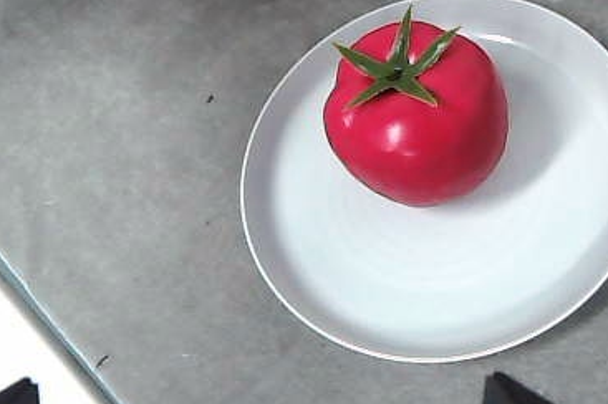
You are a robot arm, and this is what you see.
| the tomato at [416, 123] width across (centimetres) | 7.5 |
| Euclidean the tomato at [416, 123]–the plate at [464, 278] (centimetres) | 8.0 |
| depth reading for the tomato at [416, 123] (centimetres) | 30.3 |
